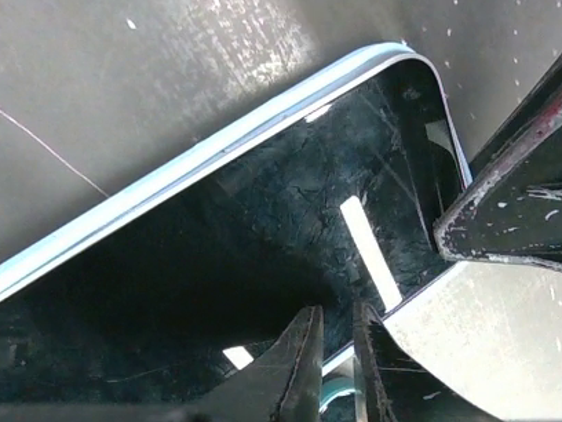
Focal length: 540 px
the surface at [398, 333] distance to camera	17.8cm
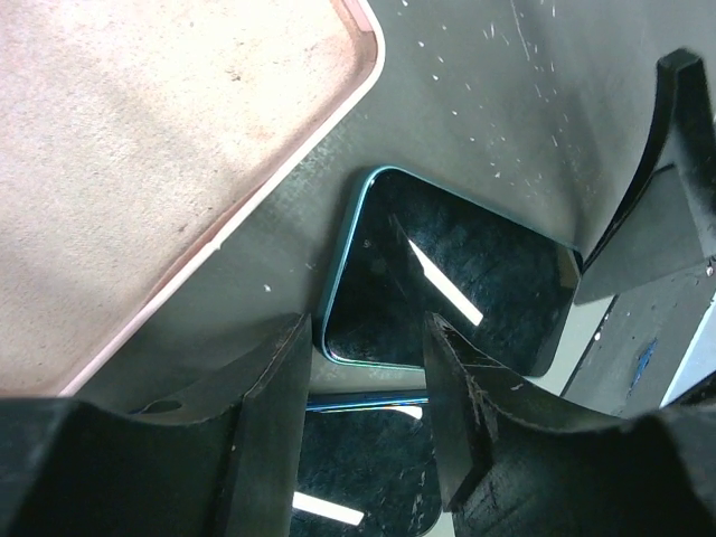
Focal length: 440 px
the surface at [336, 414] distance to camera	15.8cm
